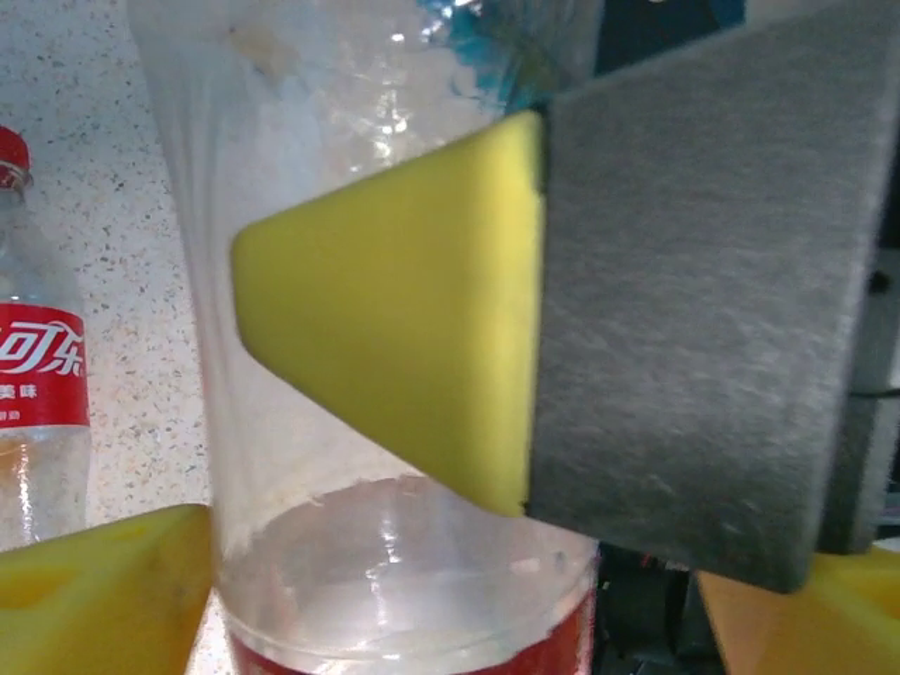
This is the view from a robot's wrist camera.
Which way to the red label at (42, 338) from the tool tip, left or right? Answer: Left.
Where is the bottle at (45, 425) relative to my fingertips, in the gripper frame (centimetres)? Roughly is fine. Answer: 15 centimetres to the left, 4 centimetres down, 9 centimetres forward.
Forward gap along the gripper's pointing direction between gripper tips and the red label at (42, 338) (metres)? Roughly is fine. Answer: ~0.11 metres.
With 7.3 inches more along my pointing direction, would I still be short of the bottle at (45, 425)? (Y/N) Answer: N.
